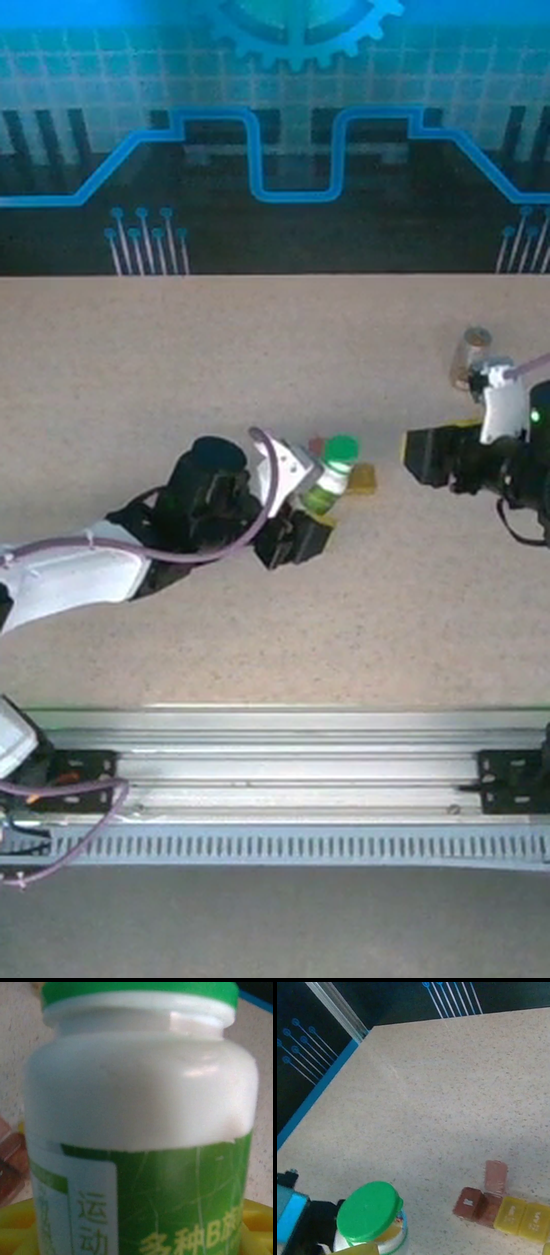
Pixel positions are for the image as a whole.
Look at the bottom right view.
### Tell me if the raised red lid at (495, 1175) would slide into a 0.7 inches opening without touching the sides. True or false?
False.

### Tell me the distance from the viewpoint to the green cap at (369, 1209). In inches, please. Reply in plain English.
Looking through the camera, the green cap at (369, 1209) is about 6.4 inches away.

### Please tell me how long the raised red lid at (495, 1175) is. In inches, please. Reply in plain English.
A ruler laid along the raised red lid at (495, 1175) would read about 1.6 inches.

